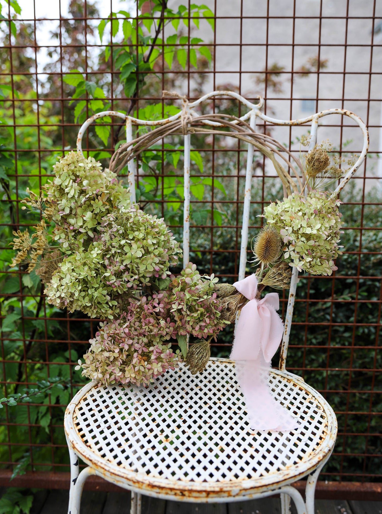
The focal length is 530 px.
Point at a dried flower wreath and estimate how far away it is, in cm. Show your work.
Position in the image: (143, 255)
Endpoints: (15, 266), (339, 214)
Apparent size = sqrt((339 - 15)**2 + (266 - 214)**2) = 328 px
Physical size ~ 47.1 cm
Distance from the camera = focal length * physical size / apparent size = 530 * 47.1 / 328 = 76.1 cm
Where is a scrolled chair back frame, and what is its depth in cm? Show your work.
Position in the image: (237, 132)
Endpoints: (97, 113), (335, 196)
Apparent size = sqrt((335 - 97)**2 + (196 - 113)**2) = 252 px
Physical size ~ 39.6 cm
Distance from the camera = focal length * physical size / apparent size = 530 * 39.6 / 252 = 83.3 cm
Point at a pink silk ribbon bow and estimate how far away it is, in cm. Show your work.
Position in the image: (259, 356)
Endpoints: (250, 276), (266, 428)
Apparent size = sqrt((266 - 250)**2 + (428 - 276)**2) = 153 px
Physical size ~ 22.6 cm
Distance from the camera = focal length * physical size / apparent size = 530 * 22.6 / 153 = 78.3 cm
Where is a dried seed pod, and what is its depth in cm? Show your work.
Position in the image: (267, 245)
Endpoints: (265, 264), (270, 225)
Apparent size = sqrt((270 - 265)**2 + (264 - 225)**2) = 39 px
Physical size ~ 5.5 cm
Distance from the camera = focal length * physical size / apparent size = 530 * 5.5 / 39 = 74.7 cm
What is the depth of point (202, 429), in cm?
70.5
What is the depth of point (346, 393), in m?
1.123
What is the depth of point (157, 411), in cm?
73.5
